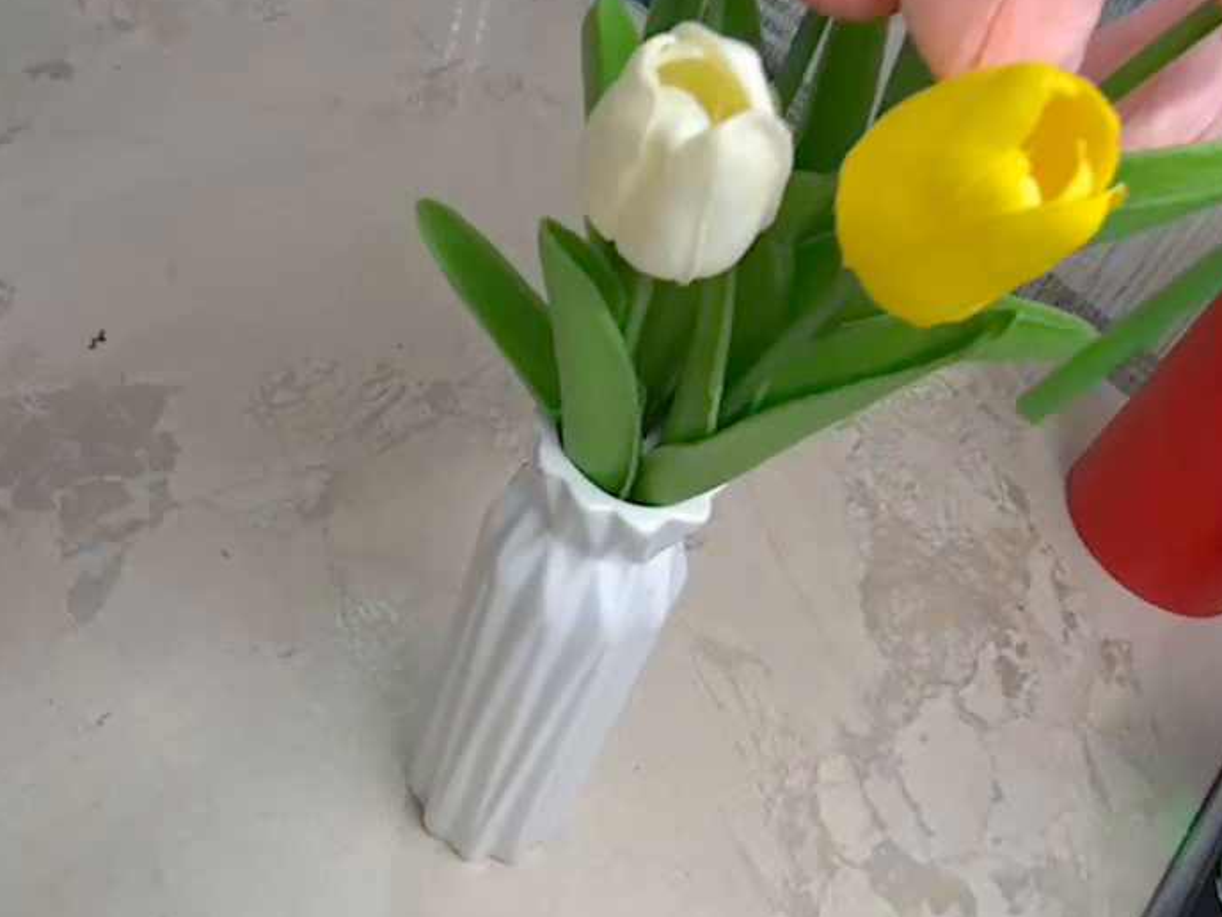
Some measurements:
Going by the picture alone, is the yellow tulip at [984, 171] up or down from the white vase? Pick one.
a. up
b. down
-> a. up
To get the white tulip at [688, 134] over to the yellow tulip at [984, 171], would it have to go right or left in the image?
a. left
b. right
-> b. right
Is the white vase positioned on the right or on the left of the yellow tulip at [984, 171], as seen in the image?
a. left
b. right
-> a. left
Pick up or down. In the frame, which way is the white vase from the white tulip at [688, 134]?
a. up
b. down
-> b. down
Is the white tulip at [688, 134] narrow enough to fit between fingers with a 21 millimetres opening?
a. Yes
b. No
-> b. No
